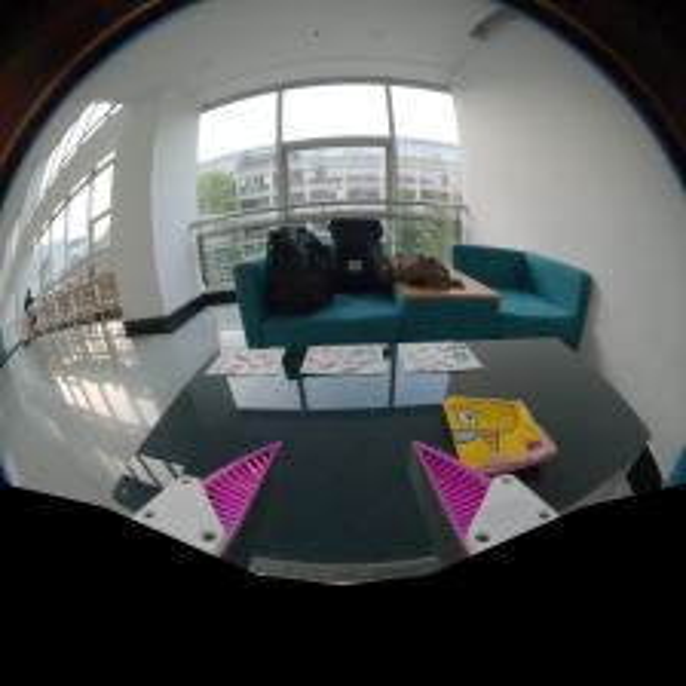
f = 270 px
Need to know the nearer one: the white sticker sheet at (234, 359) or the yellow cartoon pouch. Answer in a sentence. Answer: Comparing the white sticker sheet at (234, 359) and the yellow cartoon pouch, the smaller distance from the camera belongs to the yellow cartoon pouch.
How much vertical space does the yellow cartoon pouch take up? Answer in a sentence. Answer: The yellow cartoon pouch rises 1.5 in from the table.
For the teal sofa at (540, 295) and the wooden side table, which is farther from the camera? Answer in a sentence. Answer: When the teal sofa at (540, 295) and the wooden side table are compared by camera distance, the farther is the teal sofa.
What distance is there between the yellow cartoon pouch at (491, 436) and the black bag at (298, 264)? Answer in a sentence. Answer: The actual distance between the yellow cartoon pouch at (491, 436) and the black bag at (298, 264) is close to 36.6 in.
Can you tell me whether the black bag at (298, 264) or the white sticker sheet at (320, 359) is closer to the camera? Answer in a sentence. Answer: Out of the black bag at (298, 264) and the white sticker sheet at (320, 359), closest to the camera is the white sticker sheet.
